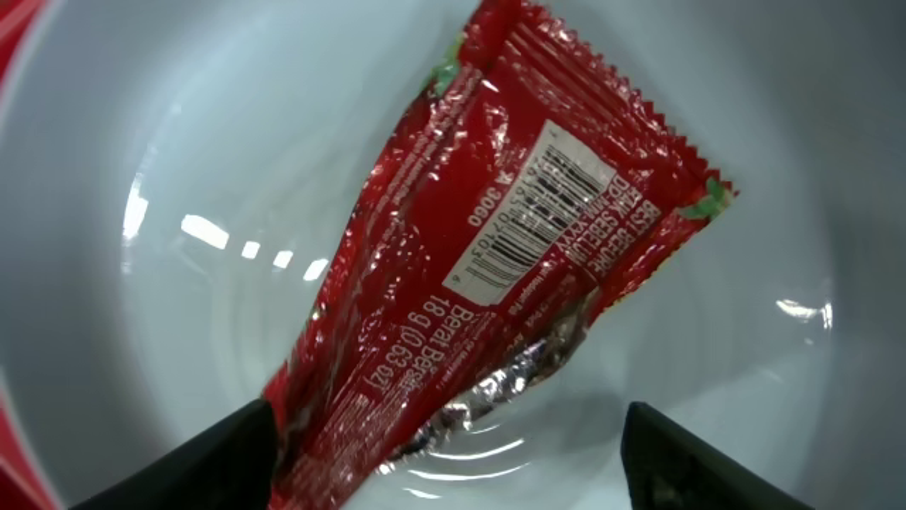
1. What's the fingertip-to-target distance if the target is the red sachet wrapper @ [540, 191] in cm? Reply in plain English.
5.0 centimeters, roughly.
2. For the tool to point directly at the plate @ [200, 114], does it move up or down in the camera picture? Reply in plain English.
Should be up.
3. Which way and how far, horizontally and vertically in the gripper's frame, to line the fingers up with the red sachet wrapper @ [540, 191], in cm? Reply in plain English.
It's 1.6 centimeters to the right and 4.7 centimeters up.
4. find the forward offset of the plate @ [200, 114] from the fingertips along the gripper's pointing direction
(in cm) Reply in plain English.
1.5 centimeters or so.
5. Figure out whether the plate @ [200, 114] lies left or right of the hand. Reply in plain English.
Hmm, left.
